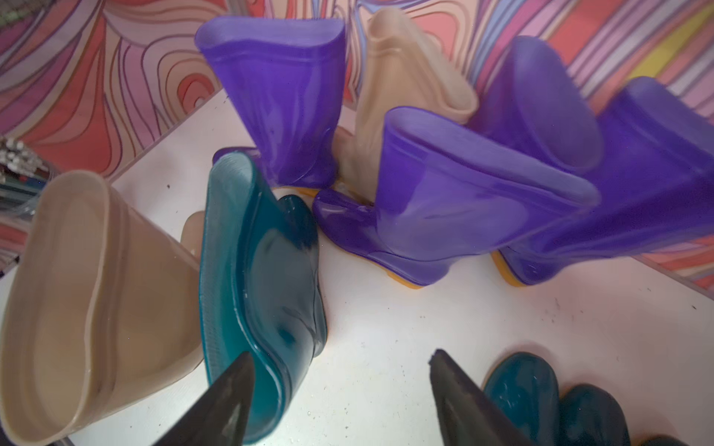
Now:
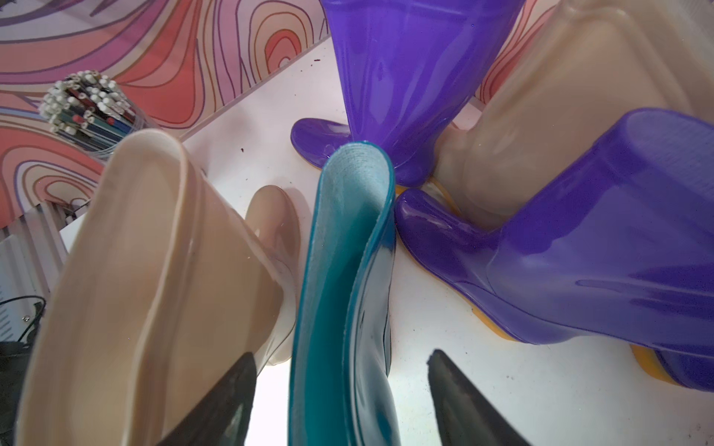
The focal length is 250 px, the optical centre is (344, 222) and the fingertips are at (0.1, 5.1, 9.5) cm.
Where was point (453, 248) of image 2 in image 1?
[358, 227]
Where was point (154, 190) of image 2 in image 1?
[82, 217]
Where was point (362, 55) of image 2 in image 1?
[248, 95]
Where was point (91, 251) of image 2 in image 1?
[35, 268]
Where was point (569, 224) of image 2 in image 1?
[409, 187]
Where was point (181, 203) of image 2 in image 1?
[107, 222]
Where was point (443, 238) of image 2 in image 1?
[349, 221]
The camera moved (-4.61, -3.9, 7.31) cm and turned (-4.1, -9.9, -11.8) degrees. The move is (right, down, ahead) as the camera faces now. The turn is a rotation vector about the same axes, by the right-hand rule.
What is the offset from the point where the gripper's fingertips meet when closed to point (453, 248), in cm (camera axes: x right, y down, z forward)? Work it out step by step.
In image 1: (358, 227)
Lens distortion: small
Corrected for the turn = (358, 227) rotated by (4.1, 9.9, 11.8) degrees = (402, 216)
Disparity in x = 402 − 453 = -51 px
Pixels from centre = 402 − 344 = 58 px
Depth = (focal length × move right − pixels from centre × move ahead) / disparity = (250 × (-4.61) − 58 × 7.31) / (-51) = (-1152.5 − 423.98) / (-51) = -1576.48 / (-51) = 30.9 cm
Right of the camera ≈ 13.4 cm
Down from the camera ≈ 2.9 cm
From the fingertips = (right, down, depth) − fingertips = (13.4, 2.9, 30.9) − (0.1, 5.1, 9.5) = (13.3, -2.2, 21.4) cm
Is that point where the fingertips would close? no
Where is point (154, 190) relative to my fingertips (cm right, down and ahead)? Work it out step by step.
In image 1: (82, 217)
Lens distortion: small
Corrected for the turn = (82, 217) rotated by (4.1, 9.9, 11.8) degrees = (164, 159)
Disparity in y = 159 − 190 = -31 px
Pixels from centre = 159 − 222 = -63 px
Depth = (focal length × move down − pixels from centre × move ahead) / disparity = (250 × (-3.9) − (-63) × 7.31) / (-31) = (-975 − (-460.53)) / (-31) = -514.47 / (-31) = 16.6 cm
Right of the camera = (x − centre x) × depth / focal length = (154 − 344) × 16.6 / 250 = -12.6 cm
Down from the camera = (y − centre y) × depth / focal length = (190 − 222) × 16.6 / 250 = -2.1 cm
From the fingertips = (right, down, depth) − fingertips = (-12.6, -2.1, 16.6) − (0.1, 5.1, 9.5) = (-12.7, -7.2, 7.1) cm
Is that point where the fingertips would close? no
